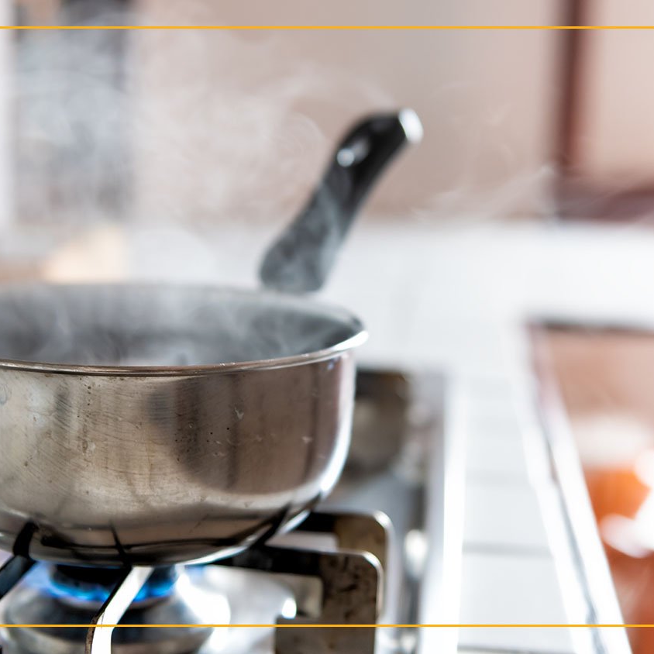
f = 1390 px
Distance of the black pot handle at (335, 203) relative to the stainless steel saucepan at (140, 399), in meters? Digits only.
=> 0.192
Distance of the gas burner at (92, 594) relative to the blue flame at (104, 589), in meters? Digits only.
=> 0.005
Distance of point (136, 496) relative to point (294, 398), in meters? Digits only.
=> 0.061
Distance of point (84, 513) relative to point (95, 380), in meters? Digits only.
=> 0.046
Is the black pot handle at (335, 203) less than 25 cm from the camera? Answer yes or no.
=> no
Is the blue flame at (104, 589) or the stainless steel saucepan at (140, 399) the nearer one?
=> stainless steel saucepan
